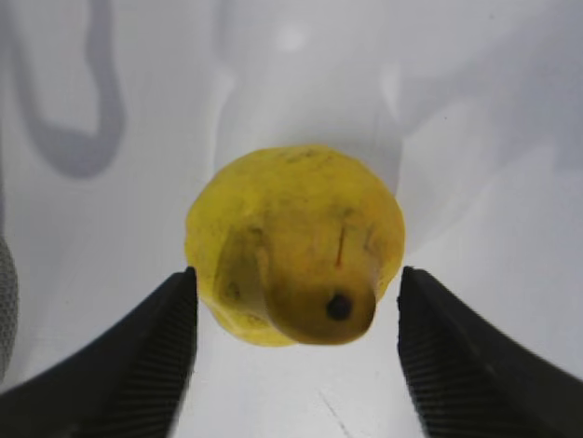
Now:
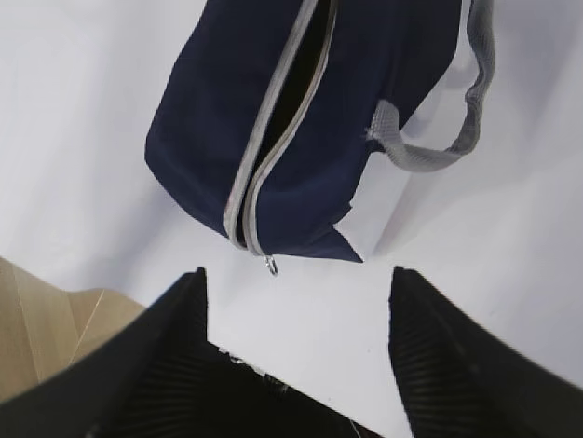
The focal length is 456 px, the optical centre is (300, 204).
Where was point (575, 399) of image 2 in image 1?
on the gripper
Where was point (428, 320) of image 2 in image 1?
on the gripper
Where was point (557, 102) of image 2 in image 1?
out of view
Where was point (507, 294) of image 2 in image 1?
out of view
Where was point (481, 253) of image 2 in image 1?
out of view
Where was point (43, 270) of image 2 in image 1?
out of view
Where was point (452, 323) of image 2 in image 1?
on the gripper
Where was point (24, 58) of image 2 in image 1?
out of view
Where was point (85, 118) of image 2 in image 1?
out of view
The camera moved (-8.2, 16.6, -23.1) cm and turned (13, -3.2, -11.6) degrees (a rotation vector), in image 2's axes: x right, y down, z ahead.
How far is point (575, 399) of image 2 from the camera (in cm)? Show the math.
Same point in image 1: it moves with the camera, so can't triangulate
Depth ~ 6.6 cm
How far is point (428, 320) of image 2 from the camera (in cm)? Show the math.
Same point in image 1: it moves with the camera, so can't triangulate
Depth ~ 9.1 cm
